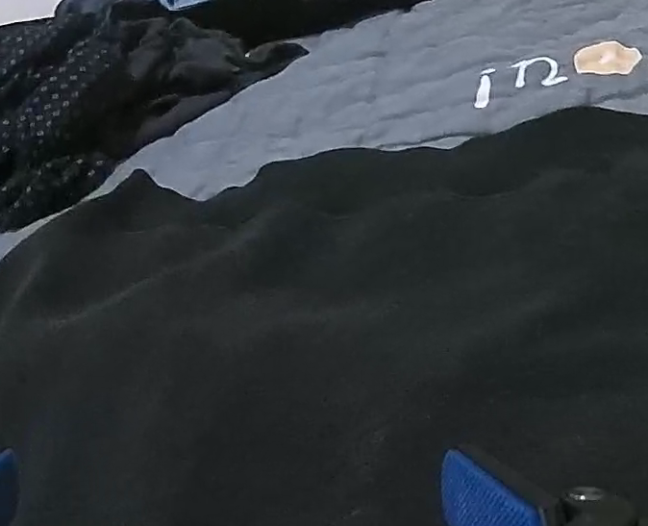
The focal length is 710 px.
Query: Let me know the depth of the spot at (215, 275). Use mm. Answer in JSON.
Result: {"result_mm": 362}
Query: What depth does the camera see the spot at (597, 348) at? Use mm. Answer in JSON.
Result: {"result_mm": 238}
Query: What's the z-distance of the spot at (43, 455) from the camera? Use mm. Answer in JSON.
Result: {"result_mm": 261}
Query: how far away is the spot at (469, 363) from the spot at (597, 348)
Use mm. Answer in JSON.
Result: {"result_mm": 47}
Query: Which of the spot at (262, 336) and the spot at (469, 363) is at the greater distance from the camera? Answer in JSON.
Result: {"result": "spot at (262, 336)"}
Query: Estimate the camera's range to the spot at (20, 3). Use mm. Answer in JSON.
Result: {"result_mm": 2135}
